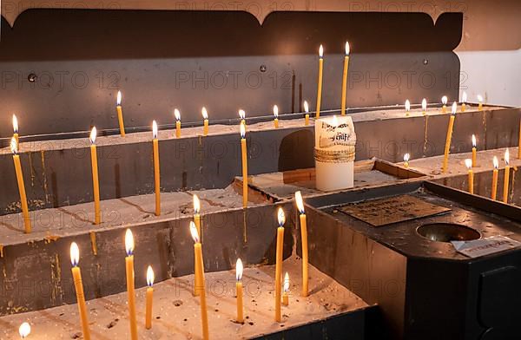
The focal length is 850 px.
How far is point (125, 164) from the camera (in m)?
1.50
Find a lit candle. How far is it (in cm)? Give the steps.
Pixel: (279, 263)
Endpoints: (277, 321), (281, 208)
Size in pixels = sqrt((281 - 277)^2 + (321 - 208)^2) = 113 px
Actual size: about 16.7 cm
Distance = focal length * actual size / size in pixels = 850 * 16.7 / 113 = 125.6 cm
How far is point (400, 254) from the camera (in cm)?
120.3
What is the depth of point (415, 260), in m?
1.19
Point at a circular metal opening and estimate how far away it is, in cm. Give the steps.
Pixel: (447, 232)
Endpoints: (416, 230), (480, 234)
Size in pixels = sqrt((480 - 416)^2 + (234 - 230)^2) = 64 px
Actual size: about 10.2 cm
Distance = focal length * actual size / size in pixels = 850 * 10.2 / 64 = 135.5 cm
